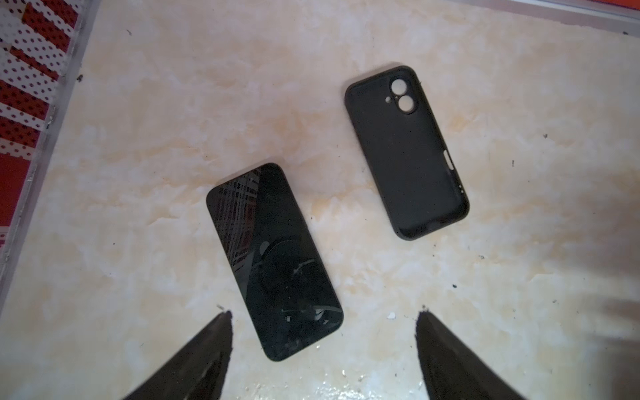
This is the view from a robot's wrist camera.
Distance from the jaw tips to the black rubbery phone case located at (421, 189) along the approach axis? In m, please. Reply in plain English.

Moving straight along its axis, the tool tip reaches the level of the black rubbery phone case after 0.13 metres.

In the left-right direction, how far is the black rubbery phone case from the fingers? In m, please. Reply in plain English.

In the left-right direction, the black rubbery phone case is displaced from the claw by 0.09 metres right.

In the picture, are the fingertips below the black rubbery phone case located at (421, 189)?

Yes.

